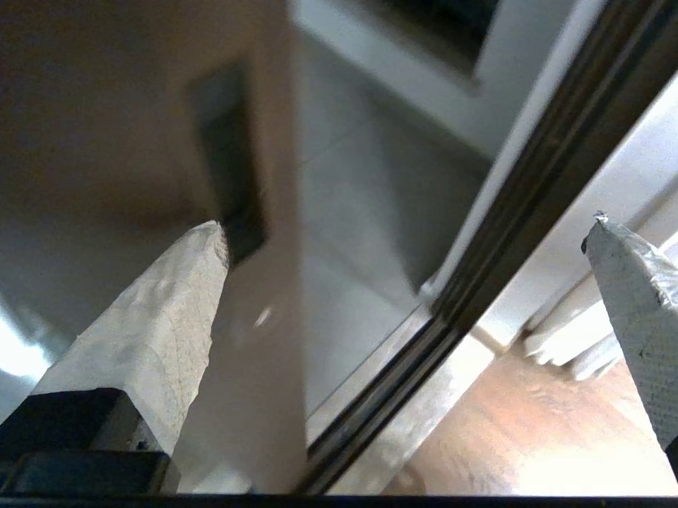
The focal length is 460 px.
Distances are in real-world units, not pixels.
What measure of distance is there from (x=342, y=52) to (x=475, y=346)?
44.46 inches

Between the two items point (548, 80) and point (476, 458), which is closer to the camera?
point (548, 80)

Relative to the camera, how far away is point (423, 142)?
61.22 inches

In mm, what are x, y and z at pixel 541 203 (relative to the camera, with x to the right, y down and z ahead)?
(332, -83, 731)

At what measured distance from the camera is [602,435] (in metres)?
1.103

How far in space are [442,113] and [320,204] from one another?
506 millimetres

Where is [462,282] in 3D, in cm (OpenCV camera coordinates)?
(29.1, 6.8, 106.3)

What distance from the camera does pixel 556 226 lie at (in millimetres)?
762

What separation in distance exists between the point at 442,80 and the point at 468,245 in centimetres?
67.4

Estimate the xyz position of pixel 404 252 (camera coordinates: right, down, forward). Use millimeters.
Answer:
(194, -5, 1346)

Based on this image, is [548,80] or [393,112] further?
[393,112]

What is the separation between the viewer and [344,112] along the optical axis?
62.59 inches

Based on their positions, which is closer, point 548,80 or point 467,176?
point 548,80

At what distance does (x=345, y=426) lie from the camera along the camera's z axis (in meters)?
1.093

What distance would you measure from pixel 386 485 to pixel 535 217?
2.253ft

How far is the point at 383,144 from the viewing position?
1.537 metres

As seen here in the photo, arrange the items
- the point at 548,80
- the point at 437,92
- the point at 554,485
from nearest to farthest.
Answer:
the point at 548,80, the point at 554,485, the point at 437,92

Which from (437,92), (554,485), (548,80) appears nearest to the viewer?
(548,80)

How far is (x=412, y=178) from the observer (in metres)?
1.480

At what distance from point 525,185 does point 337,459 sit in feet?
2.446

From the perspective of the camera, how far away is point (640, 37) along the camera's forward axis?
19.49 inches

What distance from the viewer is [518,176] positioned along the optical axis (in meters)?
0.740

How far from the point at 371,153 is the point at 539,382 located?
2.835ft
